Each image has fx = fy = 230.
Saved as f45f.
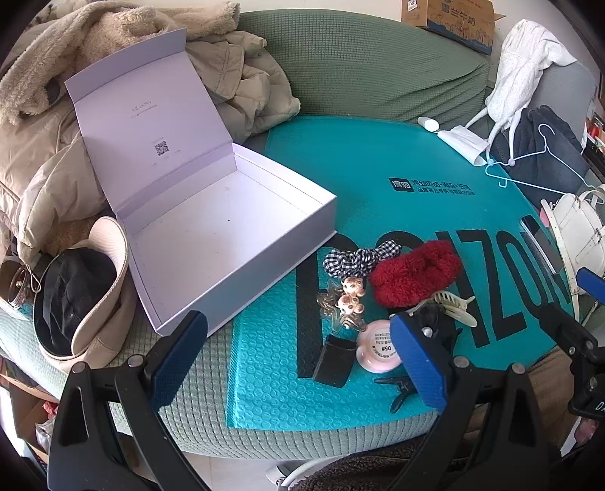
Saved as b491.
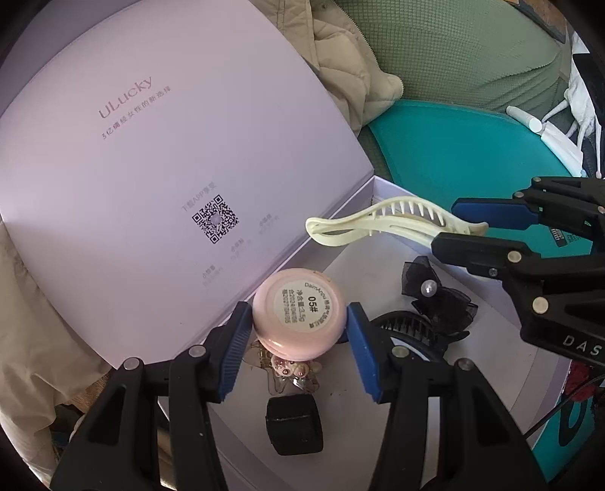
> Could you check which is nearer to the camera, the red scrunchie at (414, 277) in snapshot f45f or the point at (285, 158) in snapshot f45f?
The red scrunchie at (414, 277) in snapshot f45f sits closer.
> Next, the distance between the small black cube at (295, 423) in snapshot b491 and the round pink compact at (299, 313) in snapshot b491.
Just about 3 inches.
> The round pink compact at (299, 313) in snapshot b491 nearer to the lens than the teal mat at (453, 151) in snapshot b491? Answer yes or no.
yes
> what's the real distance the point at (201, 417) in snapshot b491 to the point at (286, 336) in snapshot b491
Looks like 2 inches.
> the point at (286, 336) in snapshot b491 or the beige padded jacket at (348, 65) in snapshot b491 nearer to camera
That's the point at (286, 336) in snapshot b491.
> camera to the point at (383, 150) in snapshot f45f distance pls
Roughly 17 inches from the viewpoint.
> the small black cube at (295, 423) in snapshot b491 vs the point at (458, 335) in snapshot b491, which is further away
The point at (458, 335) in snapshot b491 sits farther back.
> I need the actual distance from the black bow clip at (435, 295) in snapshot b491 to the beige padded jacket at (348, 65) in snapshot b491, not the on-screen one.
Best guess: 10 inches.
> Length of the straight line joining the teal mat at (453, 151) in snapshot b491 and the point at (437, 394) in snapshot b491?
Close to 12 inches.
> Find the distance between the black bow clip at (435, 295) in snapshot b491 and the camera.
Depth: 5 inches.
